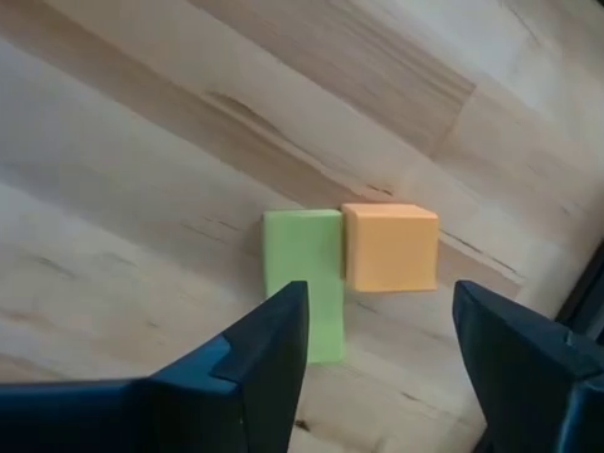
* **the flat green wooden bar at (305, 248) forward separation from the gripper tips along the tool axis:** 5.0 centimeters.
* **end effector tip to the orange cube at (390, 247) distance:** 4.1 centimeters.
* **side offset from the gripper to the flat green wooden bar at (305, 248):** Left: 2.8 centimeters.
